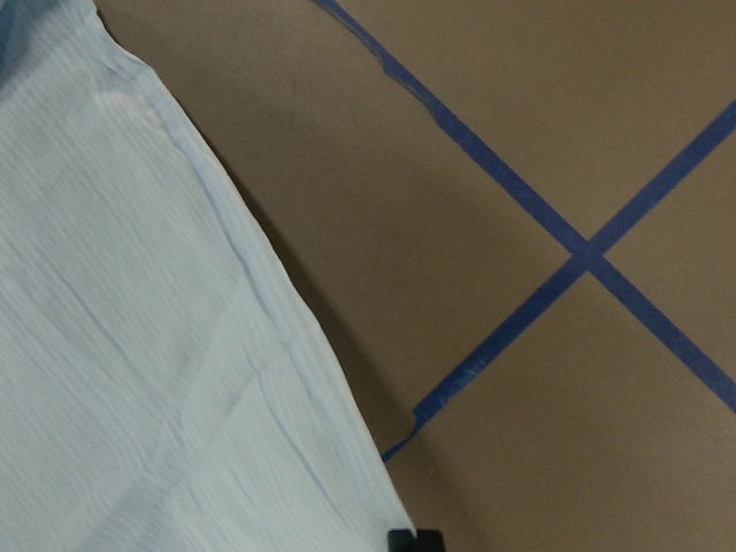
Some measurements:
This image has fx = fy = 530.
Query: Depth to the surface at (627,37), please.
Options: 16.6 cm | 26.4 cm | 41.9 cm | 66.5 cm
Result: 26.4 cm
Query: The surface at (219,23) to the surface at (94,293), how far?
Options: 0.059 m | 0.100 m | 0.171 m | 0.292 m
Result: 0.171 m
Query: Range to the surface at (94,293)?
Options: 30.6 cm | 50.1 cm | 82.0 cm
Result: 30.6 cm
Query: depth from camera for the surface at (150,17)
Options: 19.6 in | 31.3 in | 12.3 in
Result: 12.3 in
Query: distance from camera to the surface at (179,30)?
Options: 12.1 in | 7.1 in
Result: 12.1 in
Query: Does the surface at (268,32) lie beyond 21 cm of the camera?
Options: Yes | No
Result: Yes
